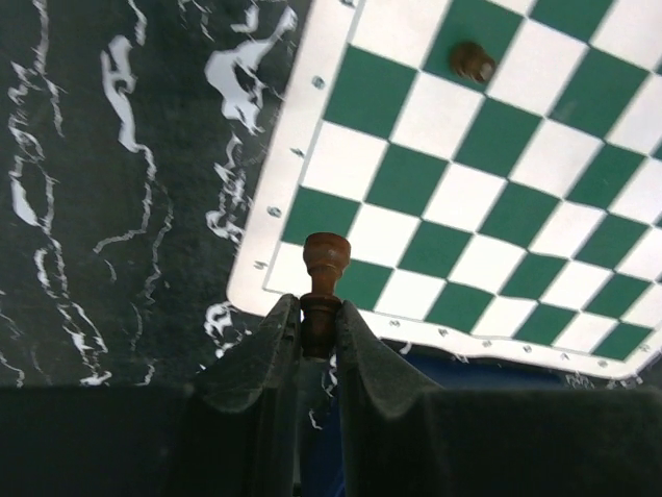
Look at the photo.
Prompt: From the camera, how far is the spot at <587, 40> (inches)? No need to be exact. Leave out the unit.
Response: 8

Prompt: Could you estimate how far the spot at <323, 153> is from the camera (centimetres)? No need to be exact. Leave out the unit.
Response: 23

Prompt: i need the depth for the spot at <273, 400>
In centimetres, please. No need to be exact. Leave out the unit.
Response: 7

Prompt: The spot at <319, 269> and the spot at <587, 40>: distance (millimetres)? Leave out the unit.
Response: 175

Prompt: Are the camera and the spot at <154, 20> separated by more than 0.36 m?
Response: no

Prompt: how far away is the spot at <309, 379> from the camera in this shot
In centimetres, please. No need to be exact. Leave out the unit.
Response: 33

